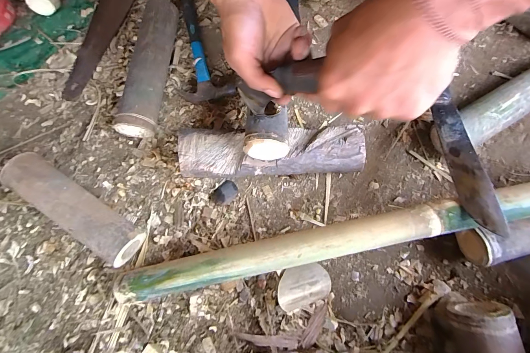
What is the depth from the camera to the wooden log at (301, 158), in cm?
43.0
